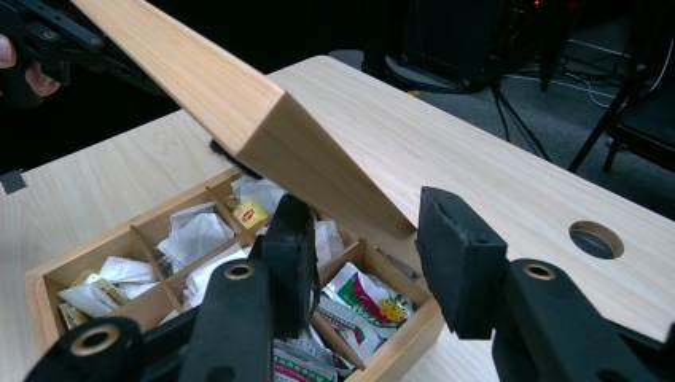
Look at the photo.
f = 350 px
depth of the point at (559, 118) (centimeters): 158
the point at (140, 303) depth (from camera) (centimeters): 25
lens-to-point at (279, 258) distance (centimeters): 7
